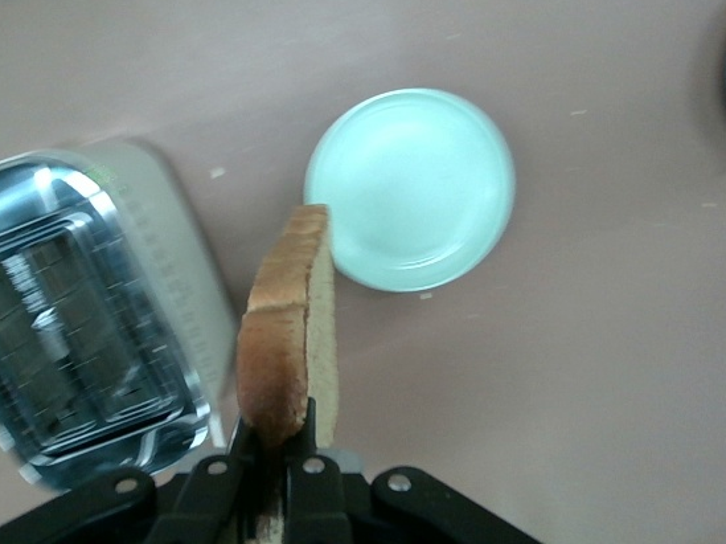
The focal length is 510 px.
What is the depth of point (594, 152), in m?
0.514
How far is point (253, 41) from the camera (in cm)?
48.1
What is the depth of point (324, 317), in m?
0.192
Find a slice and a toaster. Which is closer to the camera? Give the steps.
Slice: pixel (290, 319), depth: about 14.1 cm
Toaster: pixel (54, 306), depth: about 35.0 cm
Compare the depths: 14.1 < 35.0
Answer: slice
